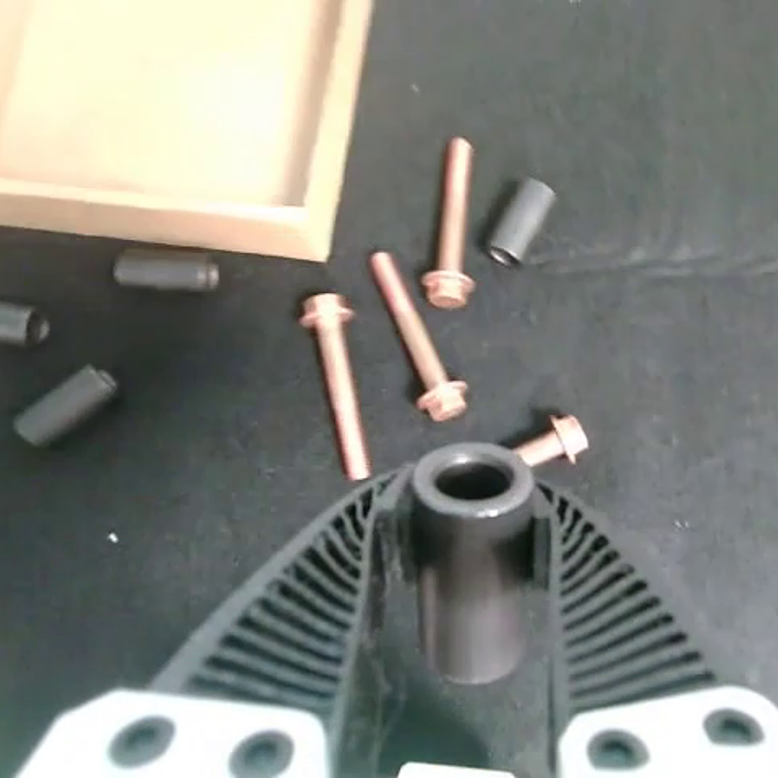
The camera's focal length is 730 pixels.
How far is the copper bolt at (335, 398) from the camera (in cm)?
29.3
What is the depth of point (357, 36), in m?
0.34
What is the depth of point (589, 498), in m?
0.30
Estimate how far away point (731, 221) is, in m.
0.34
